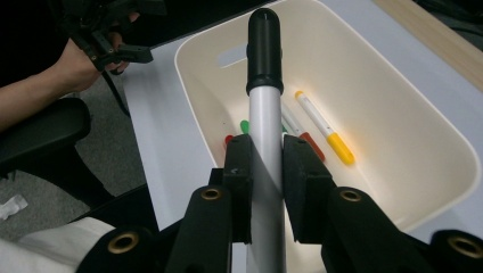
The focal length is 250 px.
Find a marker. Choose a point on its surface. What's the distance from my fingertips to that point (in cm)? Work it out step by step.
Where the fingertips would meet: at (261, 151), depth ≈ 11.2 cm
Marker: at (343, 151), depth ≈ 32.7 cm
Forward = object depth − fingertip depth = 32.7 − 11.2 = 21.5 cm
Right of the fingertips ≈ 12.6 cm
Down from the fingertips ≈ 1.4 cm
Distance = √(forward² + right² + down²) = √(21.5² + 12.6² + 1.4²) = 25.0 cm
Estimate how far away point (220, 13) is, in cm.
49.5
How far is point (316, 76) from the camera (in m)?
0.35
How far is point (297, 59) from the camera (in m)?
0.35
